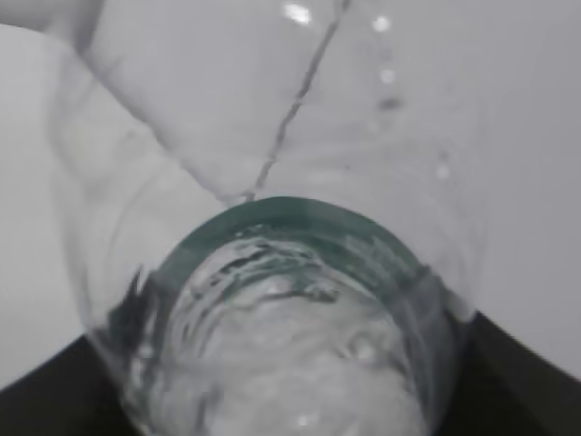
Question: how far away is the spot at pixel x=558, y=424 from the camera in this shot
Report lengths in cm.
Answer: 6.4 centimetres.

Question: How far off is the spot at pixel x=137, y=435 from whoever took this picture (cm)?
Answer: The camera is 9.2 centimetres from the spot at pixel x=137, y=435.

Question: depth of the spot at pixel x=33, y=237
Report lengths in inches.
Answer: 14.1 inches.

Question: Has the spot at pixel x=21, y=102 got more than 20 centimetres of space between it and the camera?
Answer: Yes.

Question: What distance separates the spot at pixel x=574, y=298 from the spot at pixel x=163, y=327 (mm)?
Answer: About 306 millimetres, straight-line.

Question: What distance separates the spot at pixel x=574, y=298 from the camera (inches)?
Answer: It's 13.0 inches away.

